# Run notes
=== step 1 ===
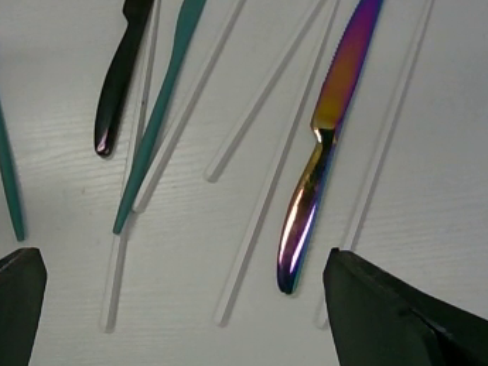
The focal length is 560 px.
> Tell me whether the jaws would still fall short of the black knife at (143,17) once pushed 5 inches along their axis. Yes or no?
yes
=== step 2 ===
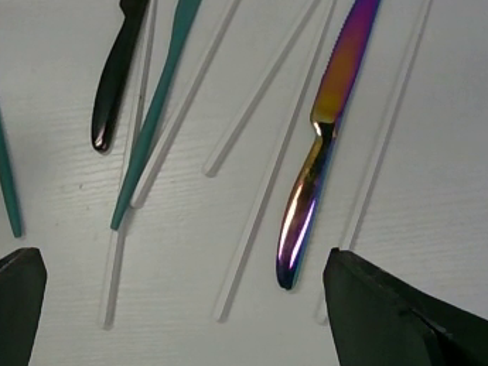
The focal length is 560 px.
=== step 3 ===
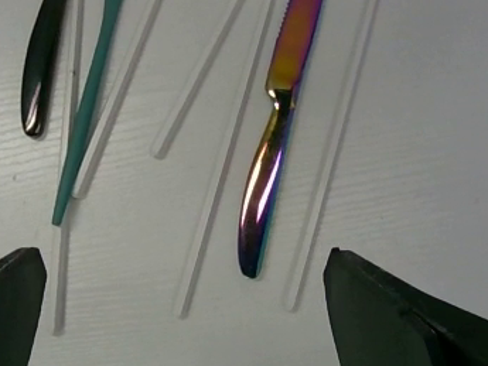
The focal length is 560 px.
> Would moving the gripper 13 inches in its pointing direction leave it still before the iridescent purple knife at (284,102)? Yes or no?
no
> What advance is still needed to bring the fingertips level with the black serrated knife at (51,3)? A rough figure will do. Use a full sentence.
The fingertips would come level with the black serrated knife at (51,3) after a forward move of 8 inches.
